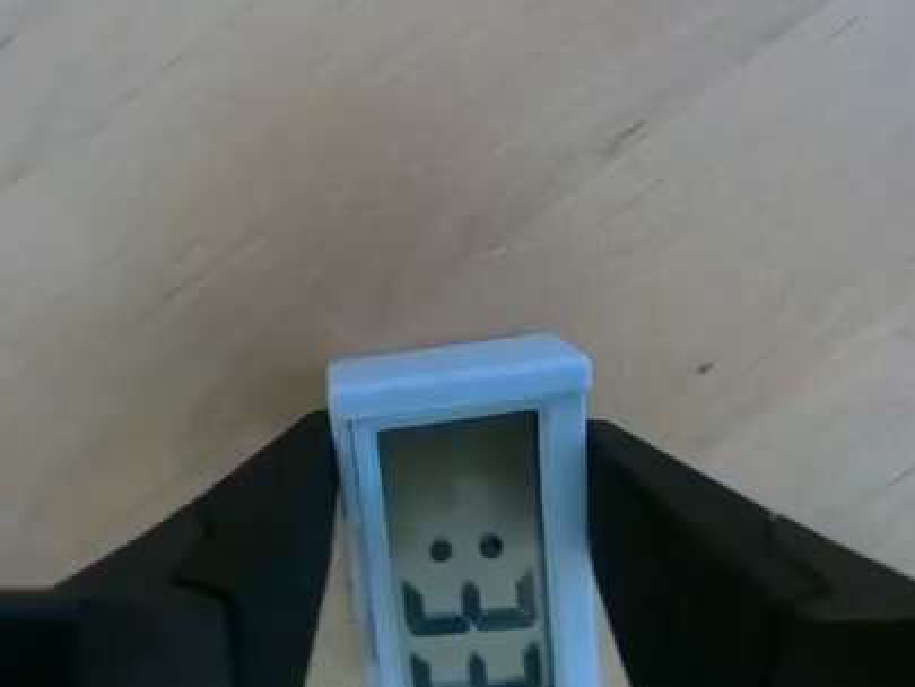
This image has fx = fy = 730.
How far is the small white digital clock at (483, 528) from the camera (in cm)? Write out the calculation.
True span ~ 3.2 cm
Edges: (351, 532), (584, 526)
Span in the image = sqrt((584 - 351)**2 + (532 - 526)**2) = 233 px
Distance = focal length * true span / span in the image = 730 * 3.2 / 233 = 10.0 cm
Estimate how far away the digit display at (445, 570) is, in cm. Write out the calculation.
True span ~ 2.1 cm
Edges: (393, 576), (542, 561)
Span in the image = sqrt((542 - 393)**2 + (576 - 561)**2) = 150 px
Distance = focal length * true span / span in the image = 730 * 2.1 / 150 = 10.2 cm
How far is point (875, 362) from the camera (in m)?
0.12
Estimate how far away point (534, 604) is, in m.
0.10
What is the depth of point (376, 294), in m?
0.10
